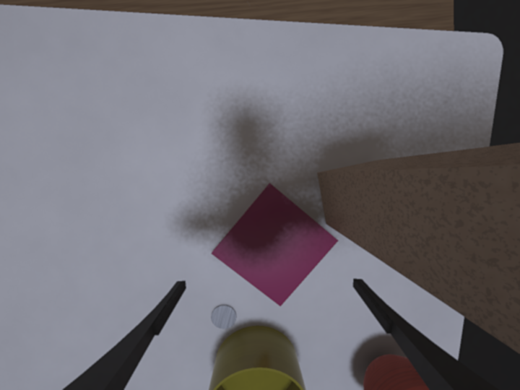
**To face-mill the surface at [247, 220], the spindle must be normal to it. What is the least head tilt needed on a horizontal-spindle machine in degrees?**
90

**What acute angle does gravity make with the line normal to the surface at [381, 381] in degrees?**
90

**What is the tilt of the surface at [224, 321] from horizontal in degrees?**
0

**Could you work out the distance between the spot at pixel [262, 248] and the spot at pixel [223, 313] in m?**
0.07

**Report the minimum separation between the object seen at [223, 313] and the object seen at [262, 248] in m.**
0.03

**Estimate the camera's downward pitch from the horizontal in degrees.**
84

